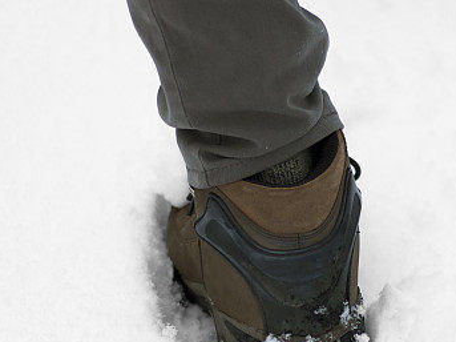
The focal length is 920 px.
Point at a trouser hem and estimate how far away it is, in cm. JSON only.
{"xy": [267, 157], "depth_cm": 59.2}
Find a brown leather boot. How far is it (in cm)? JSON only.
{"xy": [277, 273], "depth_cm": 63.7}
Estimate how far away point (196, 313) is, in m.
0.721
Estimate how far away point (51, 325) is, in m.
0.656
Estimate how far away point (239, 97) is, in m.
0.544
